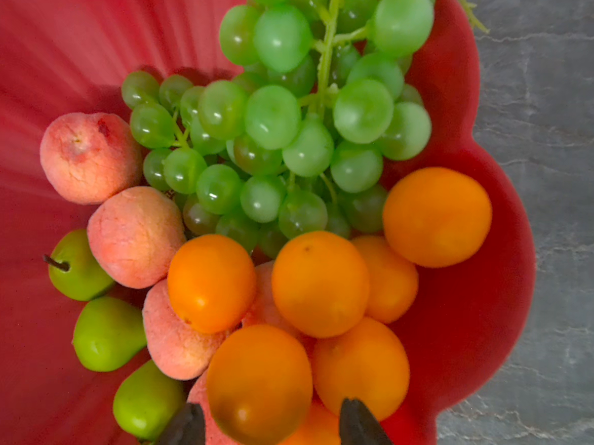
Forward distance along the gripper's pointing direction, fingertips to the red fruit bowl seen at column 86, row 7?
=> 4.6 inches
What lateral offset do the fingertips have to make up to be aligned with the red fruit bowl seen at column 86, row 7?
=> Left 3.4 inches
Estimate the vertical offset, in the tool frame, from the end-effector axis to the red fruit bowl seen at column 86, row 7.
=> Up 4.0 inches
